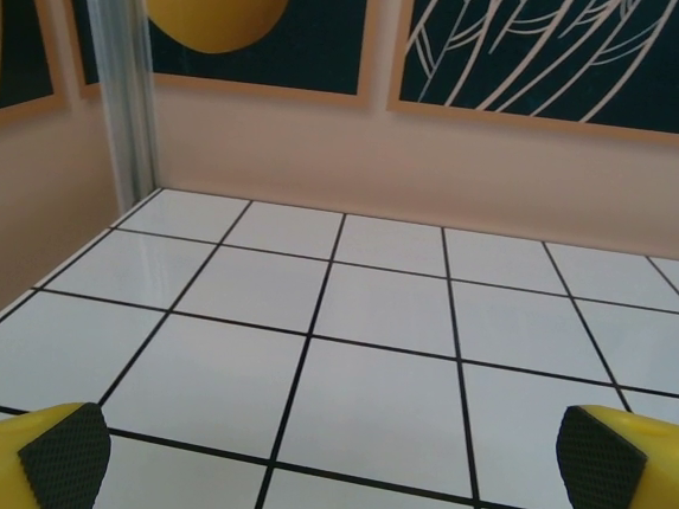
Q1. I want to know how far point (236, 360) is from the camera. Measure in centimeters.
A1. Approximately 28.9 cm.

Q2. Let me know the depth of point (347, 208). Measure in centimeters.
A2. 52.1 cm.

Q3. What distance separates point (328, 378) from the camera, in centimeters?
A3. The depth is 28.4 cm.

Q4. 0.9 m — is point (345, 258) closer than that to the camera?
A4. Yes.

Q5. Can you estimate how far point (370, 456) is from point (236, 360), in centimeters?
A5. It comes to 10.1 cm.

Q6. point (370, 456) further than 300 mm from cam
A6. No.

